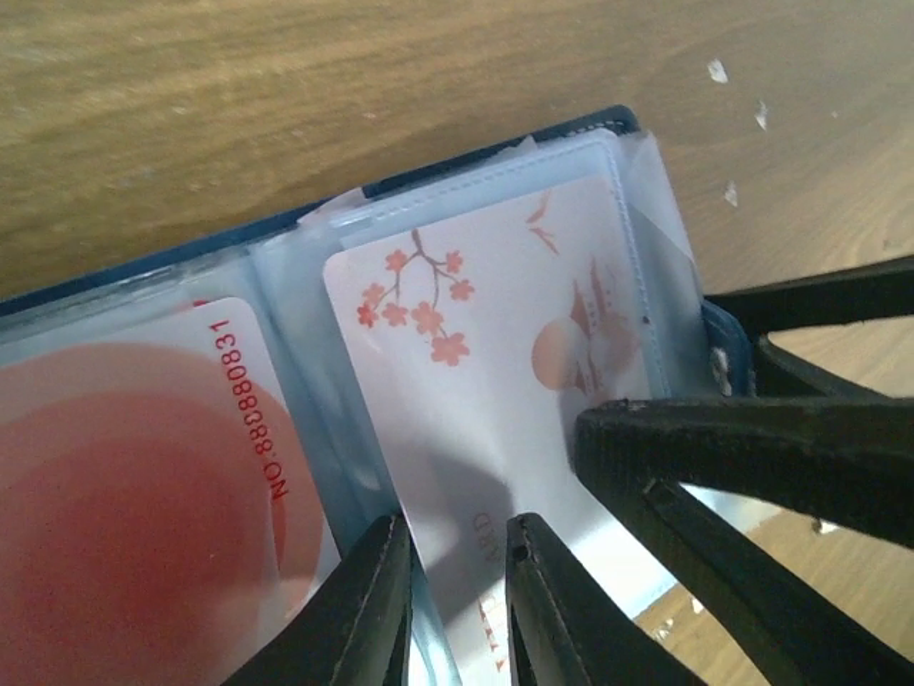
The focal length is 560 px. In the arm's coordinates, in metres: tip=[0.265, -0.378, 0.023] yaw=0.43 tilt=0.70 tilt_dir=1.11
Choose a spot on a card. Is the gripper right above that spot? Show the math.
Card: pixel (166, 542)
Going straight down, the gripper lands at: (459, 550)
Offset right in the picture ≈ -0.044 m
Offset up in the picture ≈ 0.009 m
Picture right, in the arm's axes = (cos(yaw), sin(yaw)) = (cos(0.43), sin(0.43)) = (0.909, 0.417)
Picture up, in the arm's axes = (-sin(yaw), cos(yaw)) = (-0.417, 0.909)
Move = offset right * picture right + offset up * picture up = -0.044 * (0.909, 0.417) + 0.009 * (-0.417, 0.909) = (-0.044, -0.010) m
Goal = tip + move = (0.265, -0.378) + (-0.044, -0.010) = (0.221, -0.388) m
Length of the move = sqrt((-0.044)^2 + (-0.010)^2) = 0.045 m
Lined up (within 0.02 m)? 0.045 >= 0.02, so no
